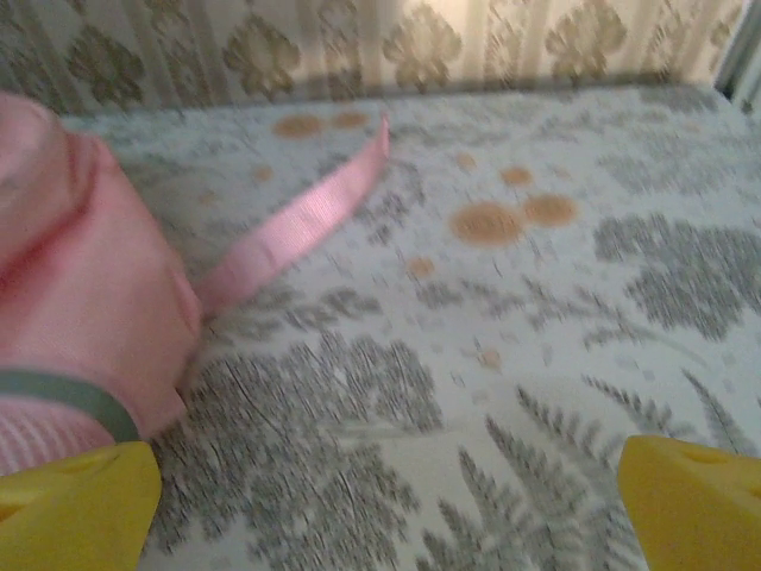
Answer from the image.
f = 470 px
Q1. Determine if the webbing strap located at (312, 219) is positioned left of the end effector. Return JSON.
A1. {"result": true}

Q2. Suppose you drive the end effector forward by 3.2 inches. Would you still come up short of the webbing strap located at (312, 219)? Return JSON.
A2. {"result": true}

